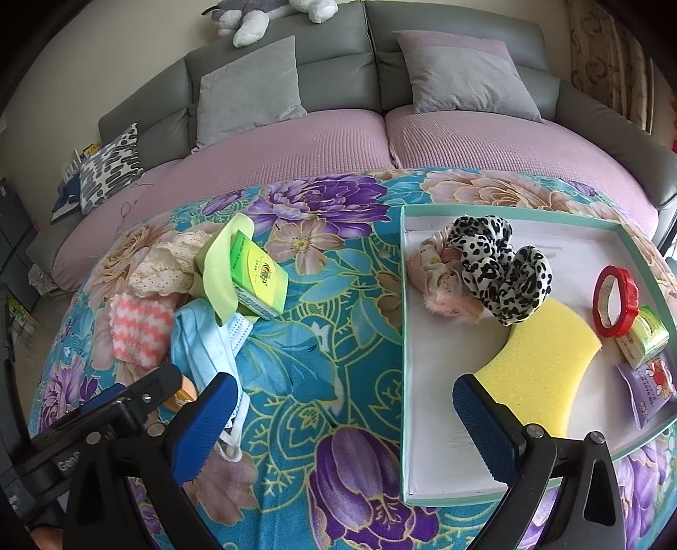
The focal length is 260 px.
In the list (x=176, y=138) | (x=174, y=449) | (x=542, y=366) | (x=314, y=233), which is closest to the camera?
(x=174, y=449)

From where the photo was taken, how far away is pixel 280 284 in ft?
0.693

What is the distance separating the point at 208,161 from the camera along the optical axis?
536mm

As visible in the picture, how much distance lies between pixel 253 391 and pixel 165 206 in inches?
19.10

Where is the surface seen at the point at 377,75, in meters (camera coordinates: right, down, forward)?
(0.116, -0.765, 0.643)

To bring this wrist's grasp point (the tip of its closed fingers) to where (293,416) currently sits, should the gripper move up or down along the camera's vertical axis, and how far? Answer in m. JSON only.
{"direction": "down", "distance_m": 0.043}

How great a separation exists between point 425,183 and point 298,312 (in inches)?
8.90

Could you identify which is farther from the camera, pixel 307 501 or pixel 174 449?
pixel 307 501

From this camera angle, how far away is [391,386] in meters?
0.162

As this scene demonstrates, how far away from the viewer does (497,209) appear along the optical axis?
20.6 centimetres

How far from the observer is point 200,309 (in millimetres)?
161

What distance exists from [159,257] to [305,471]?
0.246 m

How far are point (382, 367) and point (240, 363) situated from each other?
10.9cm

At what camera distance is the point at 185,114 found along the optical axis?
0.753m

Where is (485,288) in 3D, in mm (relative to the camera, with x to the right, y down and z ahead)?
(87, -6, 143)

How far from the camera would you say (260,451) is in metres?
0.148

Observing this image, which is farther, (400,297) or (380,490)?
(400,297)

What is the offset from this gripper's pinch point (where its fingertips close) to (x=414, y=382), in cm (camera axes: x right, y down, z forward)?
(4.5, 1.8, 2.9)

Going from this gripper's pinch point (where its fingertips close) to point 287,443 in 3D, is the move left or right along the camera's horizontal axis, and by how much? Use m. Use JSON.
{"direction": "left", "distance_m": 0.038}

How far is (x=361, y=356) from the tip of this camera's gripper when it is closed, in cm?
5.0

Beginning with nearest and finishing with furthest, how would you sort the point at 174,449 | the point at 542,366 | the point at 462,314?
1. the point at 174,449
2. the point at 542,366
3. the point at 462,314

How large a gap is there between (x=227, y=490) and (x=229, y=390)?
0.336 ft

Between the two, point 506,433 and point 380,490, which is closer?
point 506,433

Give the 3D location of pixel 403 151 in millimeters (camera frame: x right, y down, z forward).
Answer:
(116, -286, 438)

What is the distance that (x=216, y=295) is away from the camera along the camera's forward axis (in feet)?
0.458

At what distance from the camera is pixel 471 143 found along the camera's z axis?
382mm

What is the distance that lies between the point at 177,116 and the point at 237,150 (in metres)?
0.676
